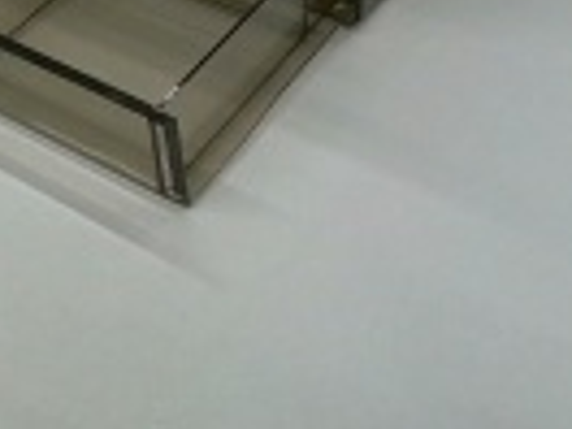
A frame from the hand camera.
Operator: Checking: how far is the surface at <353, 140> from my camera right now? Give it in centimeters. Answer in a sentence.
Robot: From the viewpoint of this photo, the surface at <353, 140> is 23.6 centimeters away.
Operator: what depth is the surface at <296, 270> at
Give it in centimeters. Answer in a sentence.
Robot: From the lens, the surface at <296, 270> is about 21.1 centimeters away.
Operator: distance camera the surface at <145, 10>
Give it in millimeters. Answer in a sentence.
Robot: Along the camera's viewing axis, the surface at <145, 10> is 267 millimeters out.
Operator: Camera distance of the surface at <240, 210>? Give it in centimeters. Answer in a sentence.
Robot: Measured from the camera, the surface at <240, 210> is 22.1 centimeters away.
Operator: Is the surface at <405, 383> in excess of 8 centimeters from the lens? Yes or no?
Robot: Yes.
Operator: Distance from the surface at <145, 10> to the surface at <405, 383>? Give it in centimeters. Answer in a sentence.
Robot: The distance separating the surface at <405, 383> and the surface at <145, 10> is roughly 13.4 centimeters.
